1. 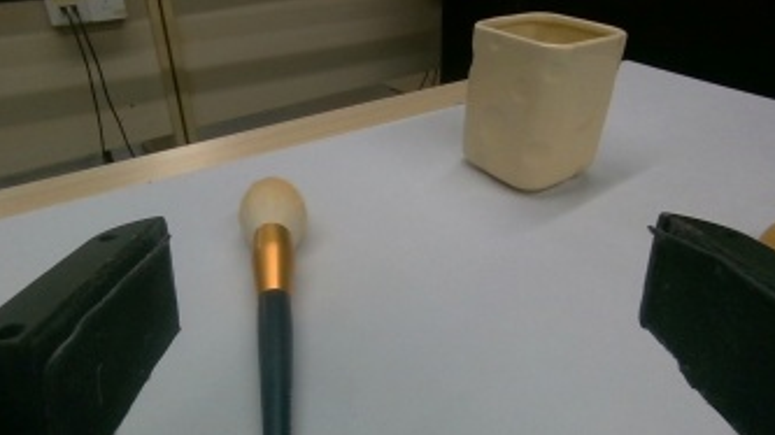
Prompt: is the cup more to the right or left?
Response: Right

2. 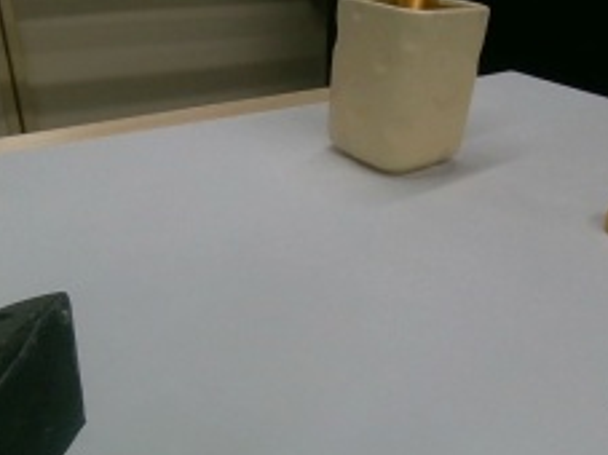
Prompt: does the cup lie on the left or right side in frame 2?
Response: Right

